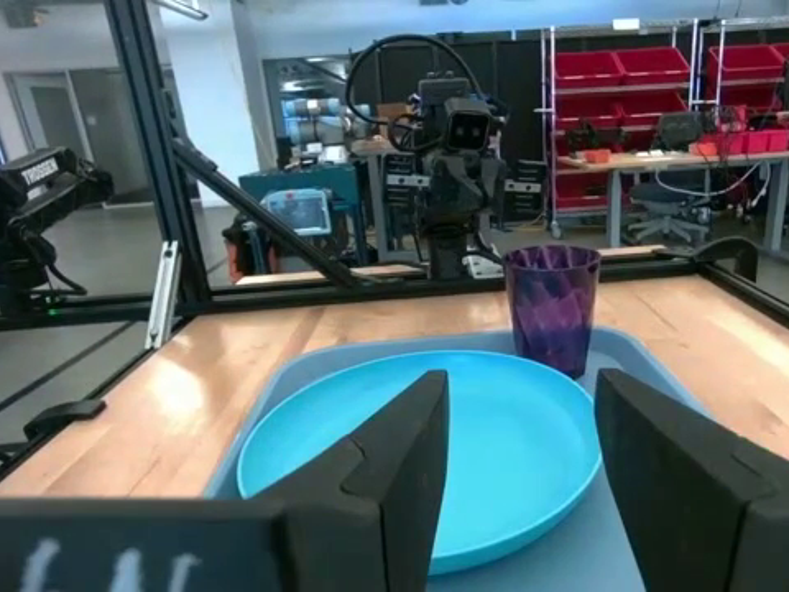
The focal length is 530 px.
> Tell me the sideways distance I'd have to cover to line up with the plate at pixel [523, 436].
0.030 metres to the right.
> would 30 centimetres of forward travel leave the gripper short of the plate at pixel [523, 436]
No.
